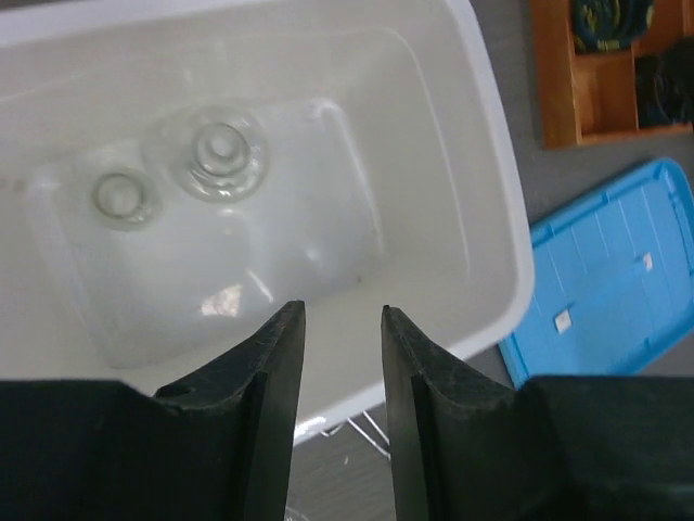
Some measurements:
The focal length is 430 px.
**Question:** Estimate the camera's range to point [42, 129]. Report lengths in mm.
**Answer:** 263 millimeters.

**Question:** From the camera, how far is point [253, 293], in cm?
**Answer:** 39 centimeters.

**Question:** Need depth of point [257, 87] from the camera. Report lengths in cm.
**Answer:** 33 centimeters.

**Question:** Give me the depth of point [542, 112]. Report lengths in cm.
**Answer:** 48 centimeters.

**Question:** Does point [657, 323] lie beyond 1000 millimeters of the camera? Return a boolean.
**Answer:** False

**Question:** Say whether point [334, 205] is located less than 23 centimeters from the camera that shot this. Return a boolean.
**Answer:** False

